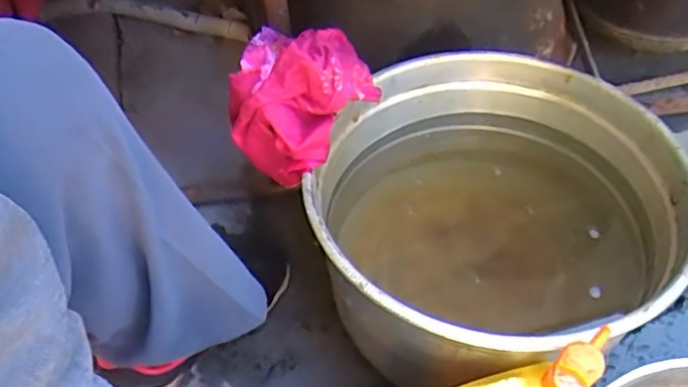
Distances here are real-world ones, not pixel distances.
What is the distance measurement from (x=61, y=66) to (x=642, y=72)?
965mm

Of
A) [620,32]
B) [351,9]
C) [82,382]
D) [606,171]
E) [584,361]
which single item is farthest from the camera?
[620,32]

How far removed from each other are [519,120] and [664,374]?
0.334 metres

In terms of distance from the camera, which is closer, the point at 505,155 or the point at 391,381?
the point at 391,381

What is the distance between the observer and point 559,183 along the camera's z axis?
809 millimetres

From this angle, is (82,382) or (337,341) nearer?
(82,382)

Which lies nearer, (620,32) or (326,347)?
(326,347)

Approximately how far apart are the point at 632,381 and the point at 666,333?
188 mm

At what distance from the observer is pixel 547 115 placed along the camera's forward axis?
74.7 cm

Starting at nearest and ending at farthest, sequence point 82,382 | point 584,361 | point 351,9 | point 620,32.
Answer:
point 82,382 → point 584,361 → point 351,9 → point 620,32

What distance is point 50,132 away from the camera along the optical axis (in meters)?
0.309

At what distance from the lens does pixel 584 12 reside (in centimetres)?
99.5

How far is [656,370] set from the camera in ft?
1.910

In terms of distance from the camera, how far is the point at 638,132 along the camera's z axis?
0.678 m

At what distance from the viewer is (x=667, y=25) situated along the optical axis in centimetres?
96.2

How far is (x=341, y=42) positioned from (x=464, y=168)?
0.246 meters

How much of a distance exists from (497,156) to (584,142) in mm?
117

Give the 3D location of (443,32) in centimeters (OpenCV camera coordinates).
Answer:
(14.0, -22.5, 86.1)

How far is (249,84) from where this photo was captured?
581 mm

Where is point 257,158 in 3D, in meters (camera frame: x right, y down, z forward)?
(-0.089, -0.036, 0.630)

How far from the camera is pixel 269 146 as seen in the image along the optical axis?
60.3 centimetres

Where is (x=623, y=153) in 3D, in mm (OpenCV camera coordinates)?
(322, -46, 703)

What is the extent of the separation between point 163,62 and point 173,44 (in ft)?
0.169
